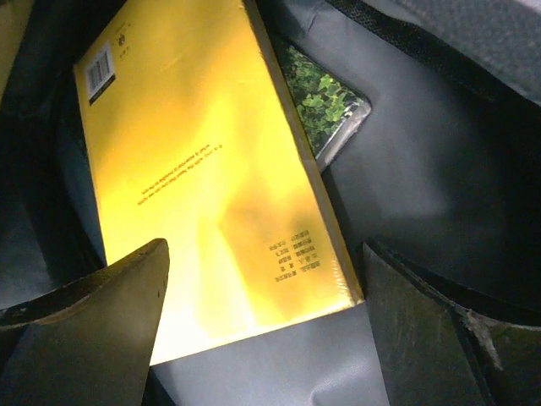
At what distance from the camera does point <216, 103> appear? [centimetres] Return JSON. Answer: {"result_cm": 15.7}
Is point <161, 116> or is point <526, 353> the farther one from the camera? Return JSON. Answer: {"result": "point <161, 116>"}
Work out how far the yellow book seen at <198, 161> is from the camera's viewpoint. [centimetres] Return JSON. Answer: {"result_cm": 16.1}
how far away is point <200, 343> from the camera in this shot
[centimetres] Return JSON. Answer: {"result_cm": 15.5}
Does point <85, 380> appear closer to the camera than point <510, 256> in this picture? Return JSON. Answer: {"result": true}
